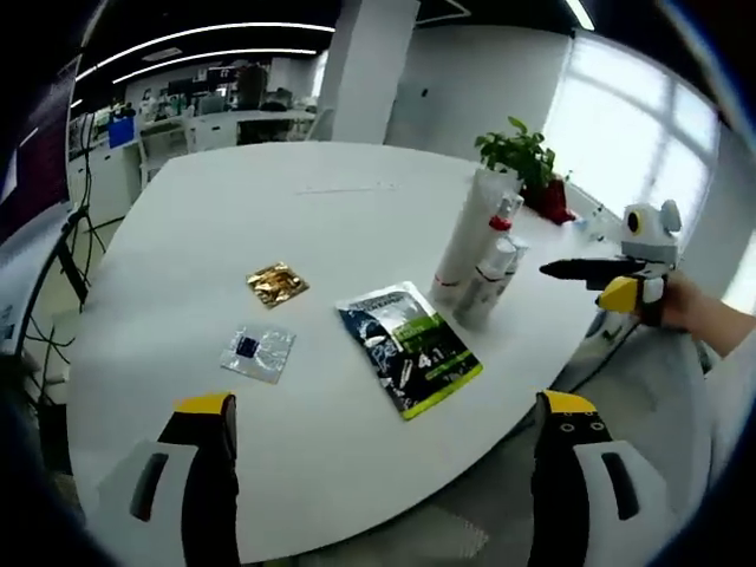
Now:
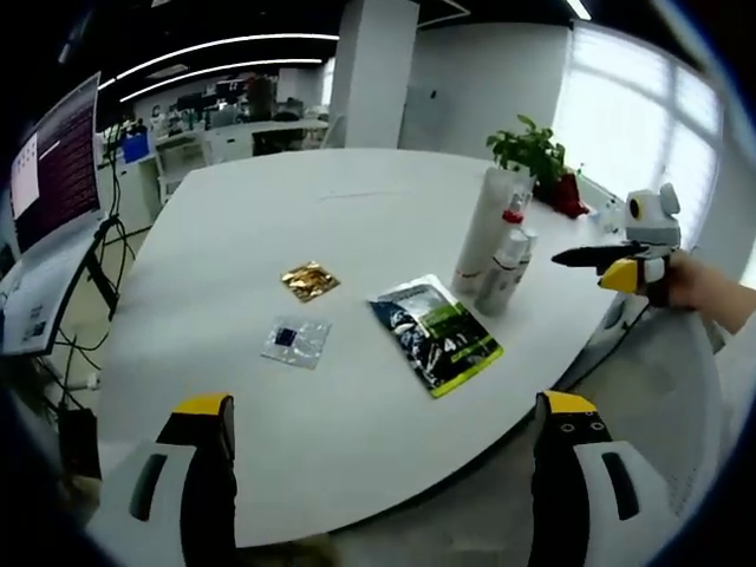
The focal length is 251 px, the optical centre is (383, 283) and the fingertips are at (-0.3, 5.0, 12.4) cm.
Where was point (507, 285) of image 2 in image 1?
[489, 297]
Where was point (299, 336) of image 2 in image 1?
[261, 346]
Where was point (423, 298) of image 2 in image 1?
[398, 307]
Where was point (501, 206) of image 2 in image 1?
[489, 211]
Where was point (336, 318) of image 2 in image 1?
[302, 327]
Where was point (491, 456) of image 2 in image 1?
[463, 481]
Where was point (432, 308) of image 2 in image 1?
[408, 320]
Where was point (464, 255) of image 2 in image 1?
[445, 262]
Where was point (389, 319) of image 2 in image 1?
[359, 330]
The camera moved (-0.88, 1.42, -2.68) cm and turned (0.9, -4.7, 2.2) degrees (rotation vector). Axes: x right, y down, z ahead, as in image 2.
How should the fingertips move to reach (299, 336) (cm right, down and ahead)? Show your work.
Same point in image 1: (261, 346)
Lens distortion: too large to triangulate
Depth ≈ 27.3 cm
Right of the camera ≈ -9.7 cm
Down from the camera ≈ 6.1 cm
Offset = (right, down, depth) - fingertips = (-9.7, 6.1, 27.3) - (-0.3, 5.0, 12.4) = (-9.4, 1.1, 14.9) cm
Between the fingers? no
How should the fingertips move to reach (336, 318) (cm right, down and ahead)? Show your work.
Same point in image 1: (302, 327)
Lens distortion: too large to triangulate
Depth ≈ 30.2 cm
Right of the camera ≈ -5.9 cm
Down from the camera ≈ 4.3 cm
Offset = (right, down, depth) - fingertips = (-5.9, 4.3, 30.2) - (-0.3, 5.0, 12.4) = (-5.6, -0.7, 17.8) cm
Between the fingers? no
